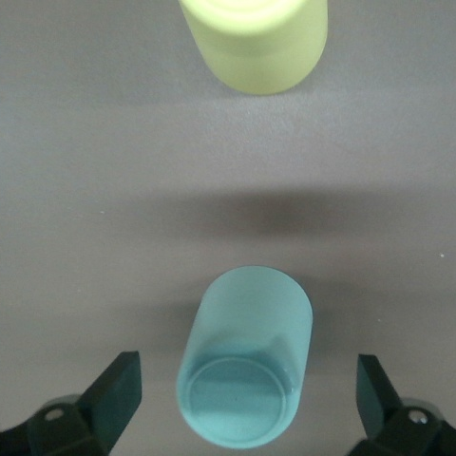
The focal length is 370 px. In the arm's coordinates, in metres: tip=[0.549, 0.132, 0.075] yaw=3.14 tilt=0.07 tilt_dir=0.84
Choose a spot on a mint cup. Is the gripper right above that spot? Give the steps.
Mint cup: at (246, 370)
Spot straight below the gripper: (252, 363)
Gap right in the image ≈ -0.003 m
Gap up in the image ≈ -0.001 m
Image right, in the arm's axes = (cos(yaw), sin(yaw)) = (cos(3.14), sin(3.14)) = (-1.000, 0.002)
Image up, in the arm's axes = (-sin(yaw), cos(yaw)) = (-0.002, -1.000)
Move = gap right × image right + gap up × image up = -0.003 × (-1.000, 0.002) + (-0.001) × (-0.002, -1.000) = (0.003, 0.001) m
Target = tip + move = (0.549, 0.132) + (0.003, 0.001) = (0.552, 0.133) m
Length of the move = √(0.003² + 0.001²) = 0.003 m
Lined up (within 0.02 m)? 0.003 < 0.02, so yes
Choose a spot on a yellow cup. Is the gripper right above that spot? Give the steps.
Yellow cup: at (256, 43)
Spot straight below the gripper: (252, 363)
Gap right in the image ≈ 0.004 m
Gap up in the image ≈ 0.135 m
Image right, in the arm's axes = (cos(yaw), sin(yaw)) = (cos(3.14), sin(3.14)) = (-1.000, 0.002)
Image up, in the arm's axes = (-sin(yaw), cos(yaw)) = (-0.002, -1.000)
Move = gap right × image right + gap up × image up = 0.004 × (-1.000, 0.002) + 0.135 × (-0.002, -1.000) = (-0.004, -0.135) m
Target = tip + move = (0.549, 0.132) + (-0.004, -0.135) = (0.545, -0.003) m
Length of the move = √((-0.004)² + (-0.135)²) = 0.135 m
Lined up (within 0.02 m)? 0.135 ≥ 0.02, so no
